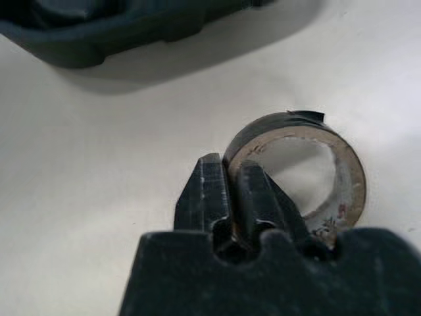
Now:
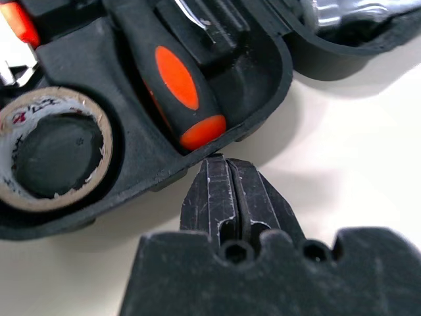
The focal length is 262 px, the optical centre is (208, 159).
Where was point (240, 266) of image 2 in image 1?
on the gripper
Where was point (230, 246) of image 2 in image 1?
on the gripper
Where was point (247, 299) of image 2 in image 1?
on the gripper
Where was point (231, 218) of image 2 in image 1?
on the gripper
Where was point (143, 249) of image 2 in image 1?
on the gripper
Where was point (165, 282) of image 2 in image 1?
on the gripper
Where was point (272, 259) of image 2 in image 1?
on the gripper
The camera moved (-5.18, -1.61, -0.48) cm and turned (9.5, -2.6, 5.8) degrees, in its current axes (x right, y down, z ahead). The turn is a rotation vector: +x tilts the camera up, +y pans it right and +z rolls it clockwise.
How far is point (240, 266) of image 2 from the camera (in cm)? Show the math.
Match in image 1: it moves with the camera, so can't triangulate
Depth: about 5.3 cm
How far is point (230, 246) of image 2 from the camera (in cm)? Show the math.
Match in image 1: it moves with the camera, so can't triangulate
Depth: about 6.2 cm
